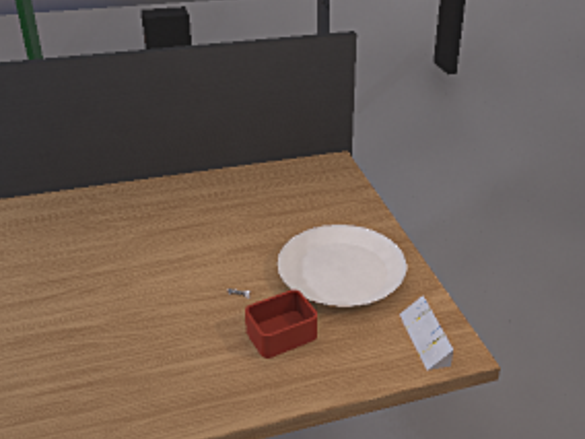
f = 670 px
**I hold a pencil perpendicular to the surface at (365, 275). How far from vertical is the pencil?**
approximately 0°

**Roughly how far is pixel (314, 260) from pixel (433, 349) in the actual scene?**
approximately 29cm

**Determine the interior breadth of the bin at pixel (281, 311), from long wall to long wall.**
approximately 7cm

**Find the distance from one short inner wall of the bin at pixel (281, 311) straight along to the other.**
approximately 9cm

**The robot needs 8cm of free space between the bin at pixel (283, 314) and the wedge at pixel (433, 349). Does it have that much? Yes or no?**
yes

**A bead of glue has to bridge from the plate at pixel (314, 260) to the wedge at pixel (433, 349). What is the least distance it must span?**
approximately 3cm

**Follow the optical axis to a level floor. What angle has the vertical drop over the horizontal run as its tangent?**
approximately 35°

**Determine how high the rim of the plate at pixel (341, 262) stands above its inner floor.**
approximately 2cm

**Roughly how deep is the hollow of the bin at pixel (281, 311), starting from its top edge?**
approximately 4cm

